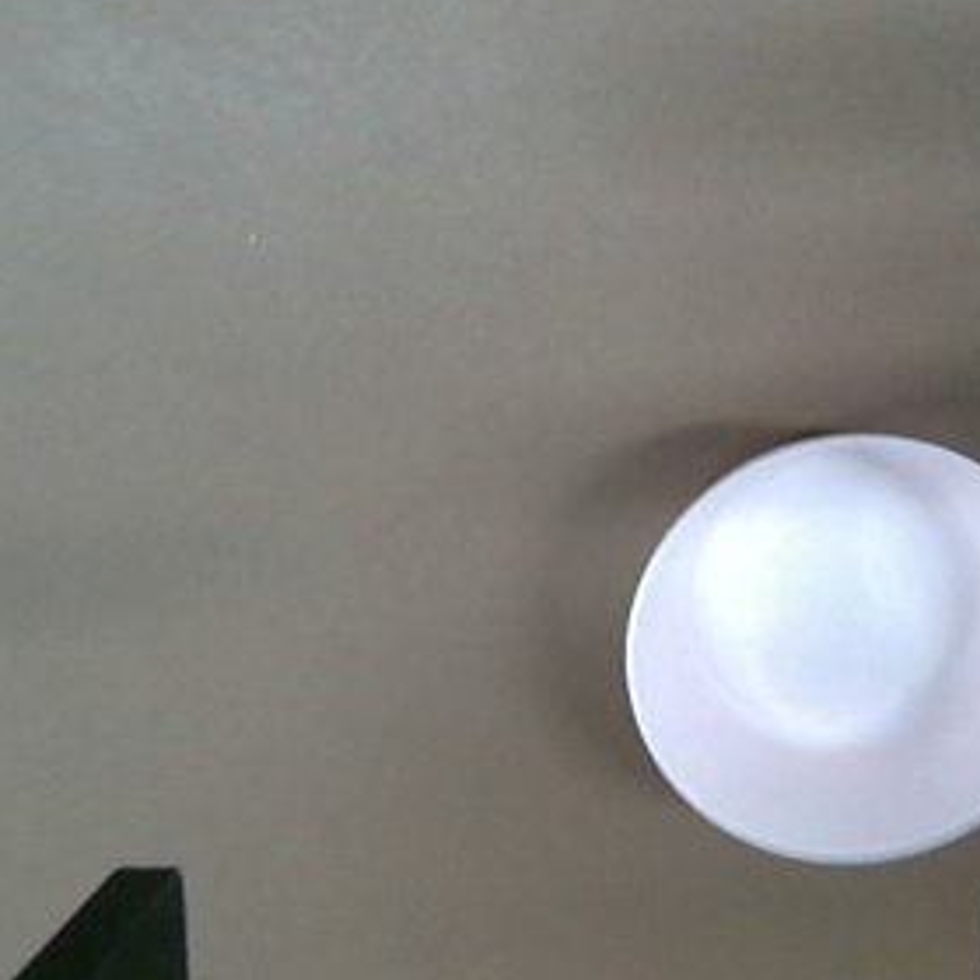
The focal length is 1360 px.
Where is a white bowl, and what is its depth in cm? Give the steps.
Position in the image: (852, 656)
Opposite edges: (855, 435), (855, 862)
Size in pixels = 862 - 435 = 427 px
Actual size ≈ 11.6 cm
Depth = focal length × actual size / size in pixels = 1360 × 11.6 / 427 = 36.9 cm
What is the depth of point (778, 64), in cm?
35.9
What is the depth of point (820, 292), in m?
0.373
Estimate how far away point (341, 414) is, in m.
0.380
